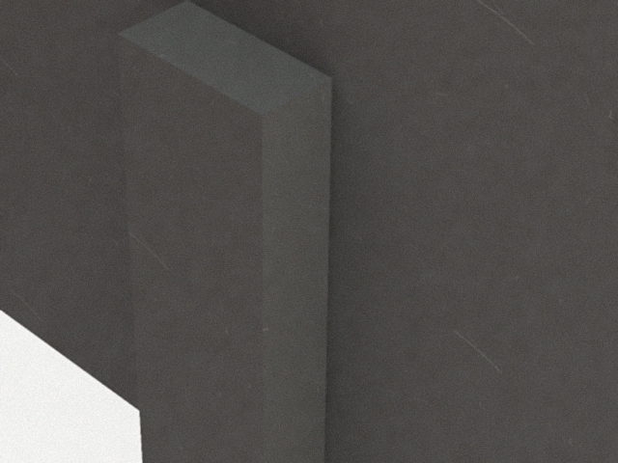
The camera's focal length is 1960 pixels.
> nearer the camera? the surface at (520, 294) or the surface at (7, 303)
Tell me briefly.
Looks like the surface at (520, 294).
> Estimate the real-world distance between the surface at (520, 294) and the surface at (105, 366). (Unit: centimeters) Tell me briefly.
About 21.2 centimetres.
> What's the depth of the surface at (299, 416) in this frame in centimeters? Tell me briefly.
That's 56.2 centimetres.
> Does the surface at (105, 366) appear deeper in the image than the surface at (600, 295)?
Yep.
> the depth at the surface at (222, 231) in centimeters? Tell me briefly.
Its depth is about 52.3 centimetres.
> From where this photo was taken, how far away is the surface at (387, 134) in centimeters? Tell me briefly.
About 49.8 centimetres.
